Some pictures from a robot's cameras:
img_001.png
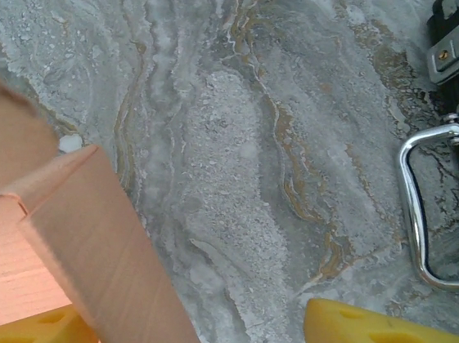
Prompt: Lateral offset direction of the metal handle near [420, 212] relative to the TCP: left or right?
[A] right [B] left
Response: [A] right

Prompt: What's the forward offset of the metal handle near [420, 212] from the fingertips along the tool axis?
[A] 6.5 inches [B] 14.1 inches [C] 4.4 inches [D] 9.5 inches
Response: [C] 4.4 inches

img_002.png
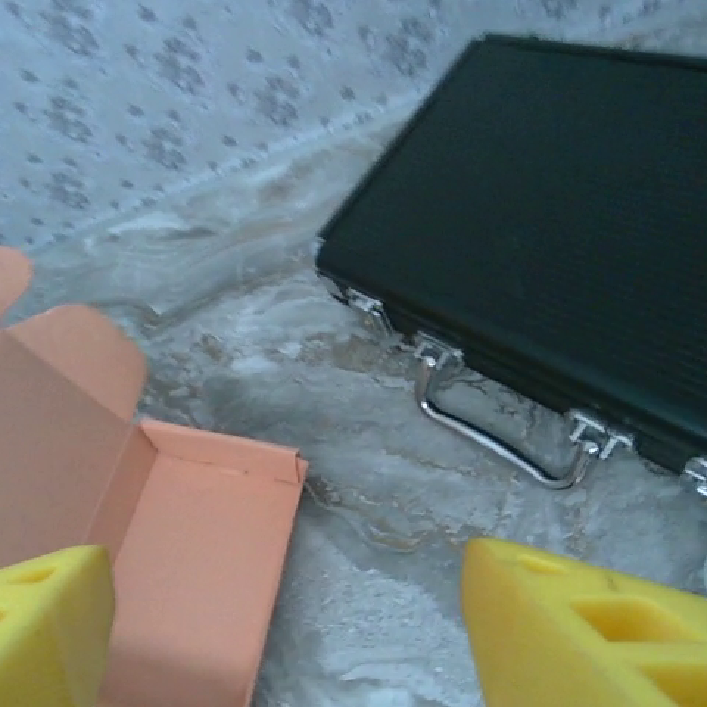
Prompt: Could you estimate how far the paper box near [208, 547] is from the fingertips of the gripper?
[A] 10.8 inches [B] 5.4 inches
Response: [A] 10.8 inches

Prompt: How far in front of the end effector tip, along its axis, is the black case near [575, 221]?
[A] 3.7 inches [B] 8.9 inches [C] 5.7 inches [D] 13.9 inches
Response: [B] 8.9 inches

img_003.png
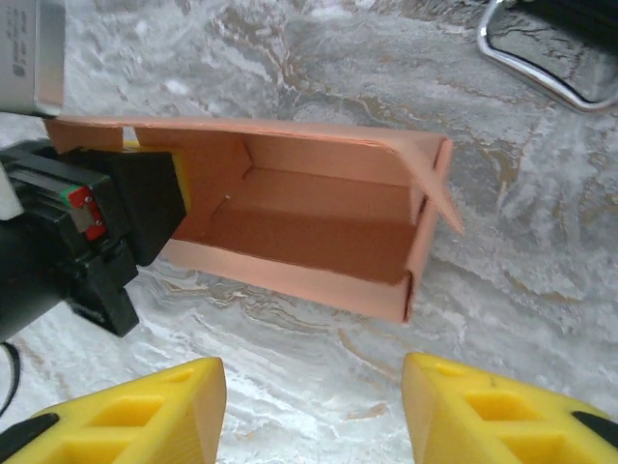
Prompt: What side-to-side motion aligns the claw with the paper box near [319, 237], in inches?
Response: 0.2 inches to the right

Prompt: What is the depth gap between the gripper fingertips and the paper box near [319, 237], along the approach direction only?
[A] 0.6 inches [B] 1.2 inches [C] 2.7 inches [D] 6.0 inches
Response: [D] 6.0 inches

